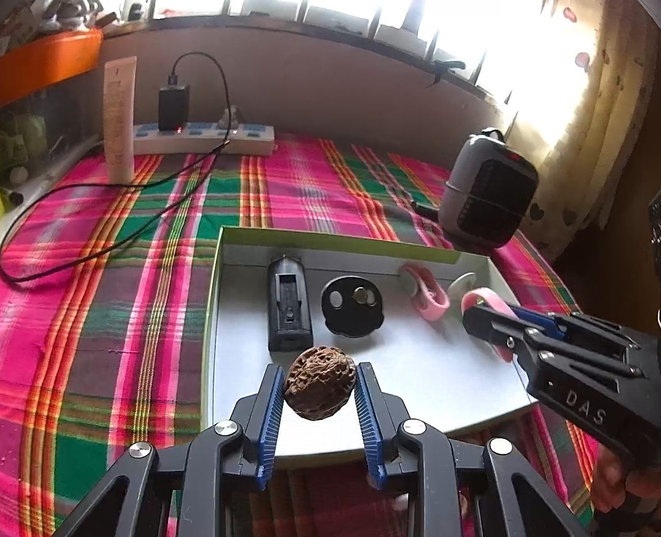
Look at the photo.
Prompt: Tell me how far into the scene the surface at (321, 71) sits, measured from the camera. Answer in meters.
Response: 0.454 m.

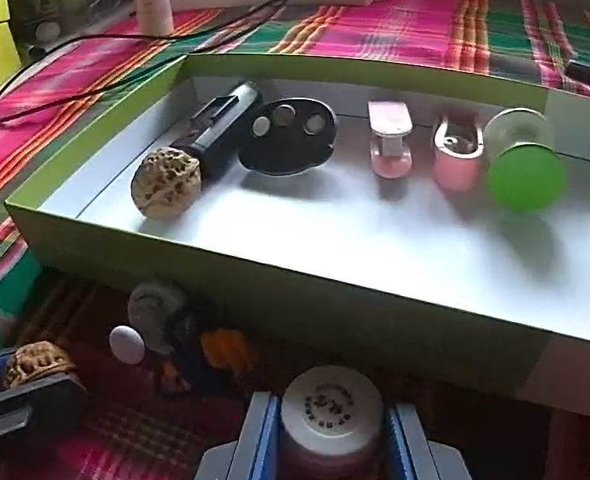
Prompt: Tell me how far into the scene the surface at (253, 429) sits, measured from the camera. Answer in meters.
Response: 0.099 m.

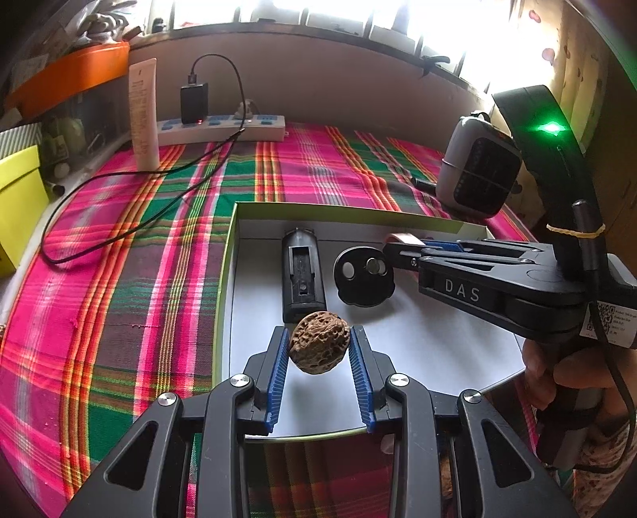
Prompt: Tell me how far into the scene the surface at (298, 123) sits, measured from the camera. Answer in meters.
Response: 0.425 m.

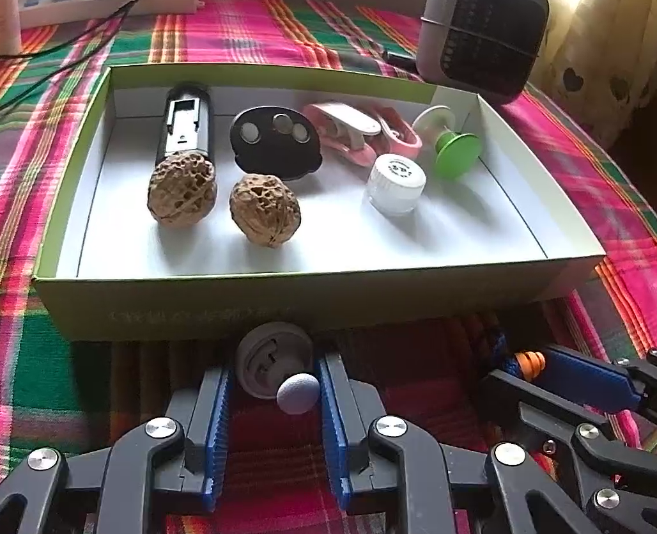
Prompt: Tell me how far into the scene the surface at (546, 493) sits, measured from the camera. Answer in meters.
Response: 0.059 m.

